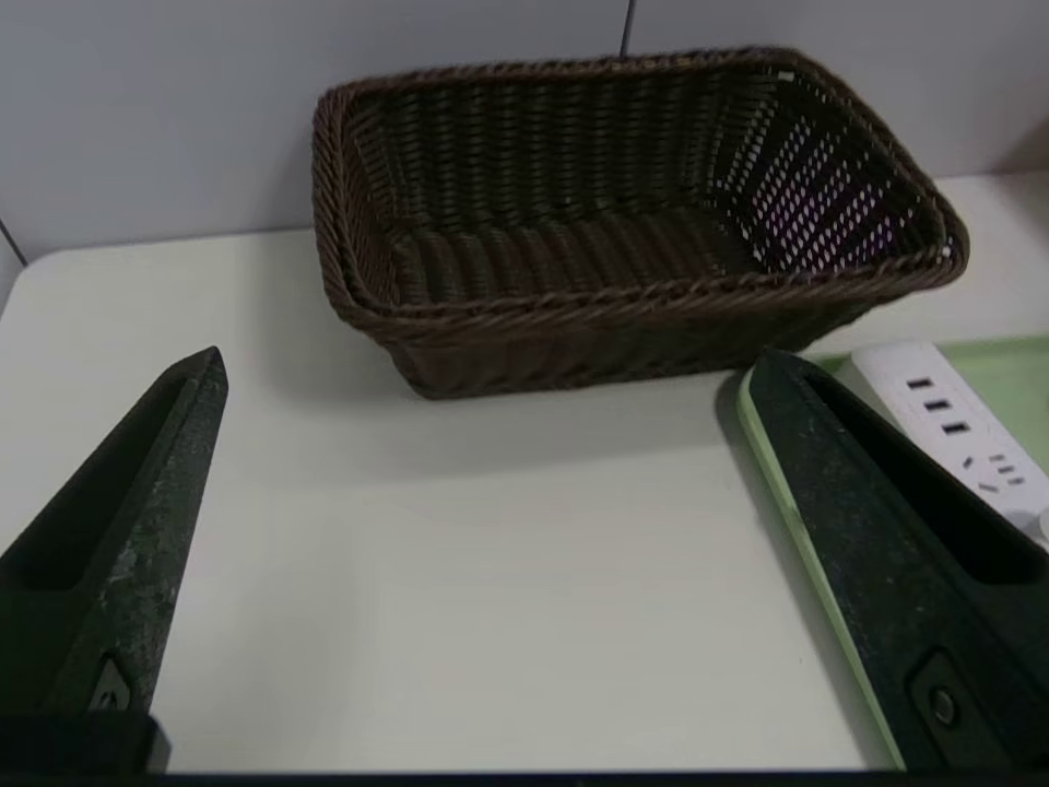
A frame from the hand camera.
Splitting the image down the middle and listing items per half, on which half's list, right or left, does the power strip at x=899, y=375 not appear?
Left

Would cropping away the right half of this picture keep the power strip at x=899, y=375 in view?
No

